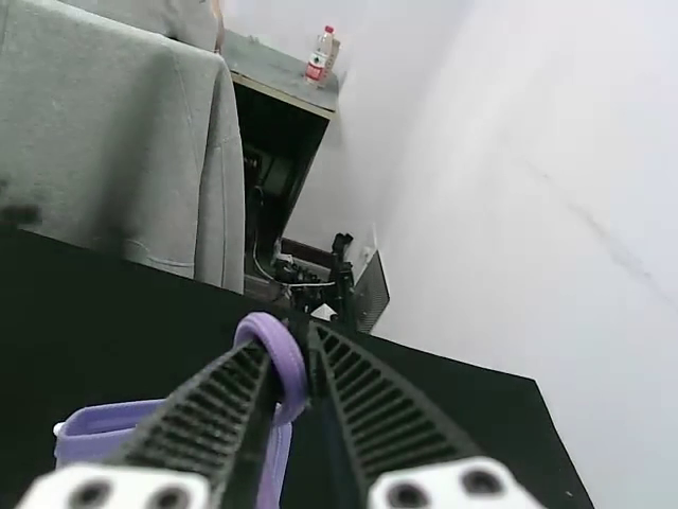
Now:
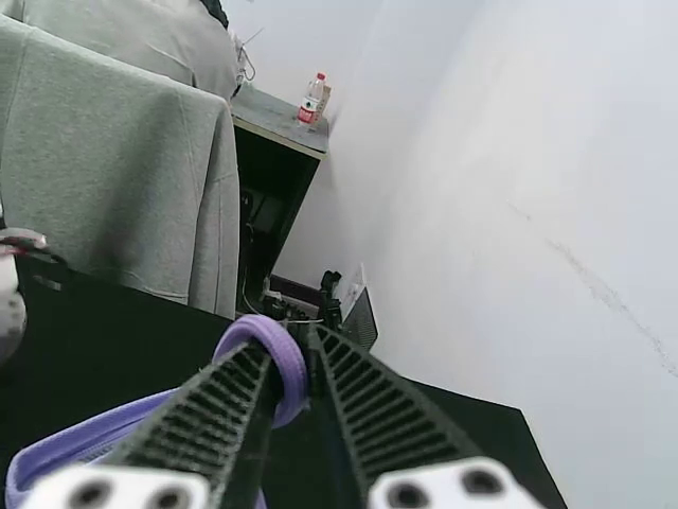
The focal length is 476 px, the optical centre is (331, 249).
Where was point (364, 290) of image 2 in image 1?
[376, 253]
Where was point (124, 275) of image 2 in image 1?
[129, 244]
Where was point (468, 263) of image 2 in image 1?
[483, 226]
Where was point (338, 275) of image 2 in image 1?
[349, 237]
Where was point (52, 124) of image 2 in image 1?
[42, 90]
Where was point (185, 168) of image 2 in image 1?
[185, 133]
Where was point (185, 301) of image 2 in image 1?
[192, 271]
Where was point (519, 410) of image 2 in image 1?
[533, 381]
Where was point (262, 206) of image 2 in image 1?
[271, 167]
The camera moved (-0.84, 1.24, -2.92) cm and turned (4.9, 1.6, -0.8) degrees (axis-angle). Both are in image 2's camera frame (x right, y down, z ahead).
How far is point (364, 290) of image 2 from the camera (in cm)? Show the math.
In image 1: (376, 253)
Lens distortion: small
With the camera's turn undone = (376, 253) rotated by (-4.9, -1.6, 0.8) degrees = (362, 294)
Disparity in y = 294 - 290 = 4 px, too small to triangulate
Depth ≈ 168.8 cm
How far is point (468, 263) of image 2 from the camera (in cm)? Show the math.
In image 1: (483, 226)
Lens distortion: small
With the camera's turn undone = (483, 226) rotated by (-4.9, -1.6, 0.8) degrees = (468, 269)
Disparity in y = 269 - 263 = 6 px, too small to triangulate
Depth ≈ 109.4 cm
